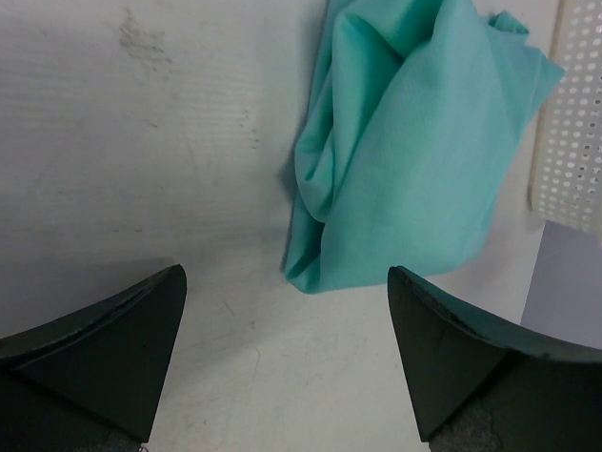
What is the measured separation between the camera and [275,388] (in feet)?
0.717

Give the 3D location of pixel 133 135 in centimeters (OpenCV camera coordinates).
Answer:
(-5.9, -3.2, 13.2)

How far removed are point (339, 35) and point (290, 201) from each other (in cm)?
7.9

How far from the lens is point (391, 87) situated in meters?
0.161

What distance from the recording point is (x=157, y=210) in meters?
0.145

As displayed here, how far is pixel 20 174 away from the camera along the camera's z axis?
0.368 ft

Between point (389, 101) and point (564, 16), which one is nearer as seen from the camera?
point (389, 101)

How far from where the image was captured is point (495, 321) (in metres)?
0.089

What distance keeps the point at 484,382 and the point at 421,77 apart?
127 millimetres

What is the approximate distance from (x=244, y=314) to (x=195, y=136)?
9.0 cm

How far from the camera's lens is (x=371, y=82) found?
0.164 m

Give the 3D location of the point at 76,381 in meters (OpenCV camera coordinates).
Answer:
(-0.047, 0.033, 0.077)

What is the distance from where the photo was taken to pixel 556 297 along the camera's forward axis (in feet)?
2.115

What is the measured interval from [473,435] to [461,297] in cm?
34.8

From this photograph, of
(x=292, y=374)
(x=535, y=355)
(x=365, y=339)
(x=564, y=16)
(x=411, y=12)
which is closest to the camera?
(x=535, y=355)

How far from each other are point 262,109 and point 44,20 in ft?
0.270

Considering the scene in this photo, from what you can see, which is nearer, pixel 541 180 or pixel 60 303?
pixel 60 303

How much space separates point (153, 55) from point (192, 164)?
41mm

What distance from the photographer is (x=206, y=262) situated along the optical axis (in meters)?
0.165

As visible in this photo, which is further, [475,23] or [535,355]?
[475,23]

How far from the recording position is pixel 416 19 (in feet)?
0.514

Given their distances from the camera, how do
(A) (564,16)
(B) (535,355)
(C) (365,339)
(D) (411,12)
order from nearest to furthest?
(B) (535,355), (D) (411,12), (C) (365,339), (A) (564,16)

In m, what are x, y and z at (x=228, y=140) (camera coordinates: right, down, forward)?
(-0.031, -0.036, 0.159)
